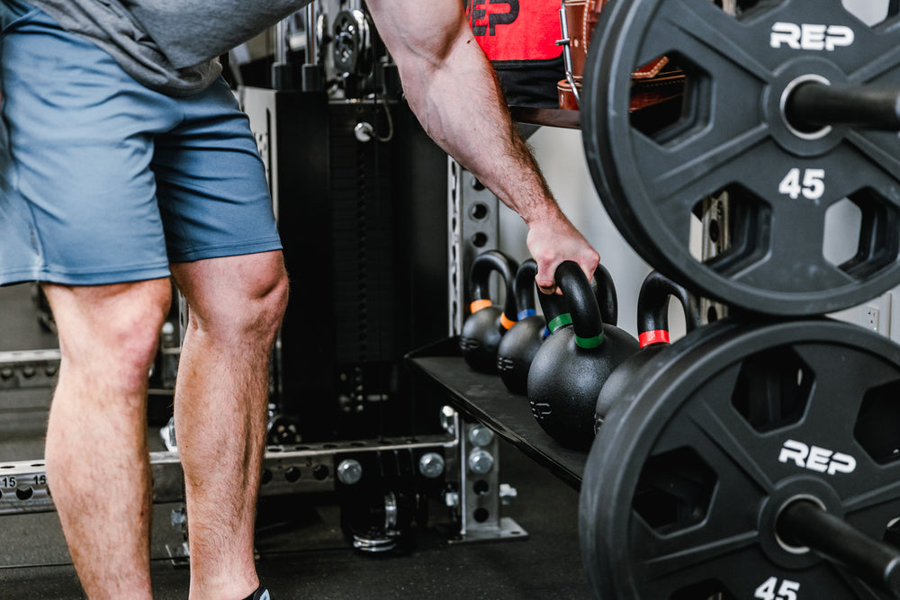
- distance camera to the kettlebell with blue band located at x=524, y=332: 2.66m
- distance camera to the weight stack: 3.62m
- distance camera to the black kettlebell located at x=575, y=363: 2.30m
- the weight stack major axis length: 0.78m
